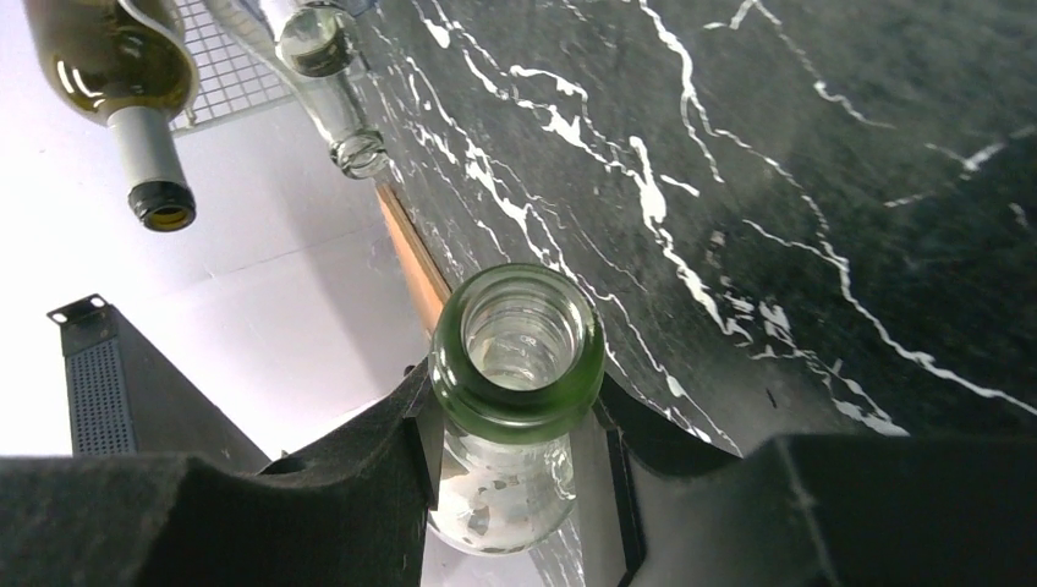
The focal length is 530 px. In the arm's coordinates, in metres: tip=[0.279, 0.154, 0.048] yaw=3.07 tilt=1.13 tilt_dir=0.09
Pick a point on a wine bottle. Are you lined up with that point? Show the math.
Wine bottle: pixel (116, 64)
Spot straight below the gripper: (631, 314)
Error right in the image ≈ -0.282 m
Error up in the image ≈ -0.045 m, ignoring height (the point only appears above the landing spot because of the viewpoint)
Image right, in the arm's axes = (cos(yaw), sin(yaw)) = (cos(3.07), sin(3.07)) = (-0.997, 0.072)
Image up, in the arm's axes = (-sin(yaw), cos(yaw)) = (-0.072, -0.997)
Move = error right · image right + error up · image up = -0.282 · (-0.997, 0.072) + (-0.045) · (-0.072, -0.997) = (0.284, 0.025) m
Target = tip + move = (0.279, 0.154) + (0.284, 0.025) = (0.563, 0.179) m
Length of the move = √(0.284² + 0.025²) = 0.285 m
Lined up (within 0.02 m)? 0.285 ≥ 0.02, so no
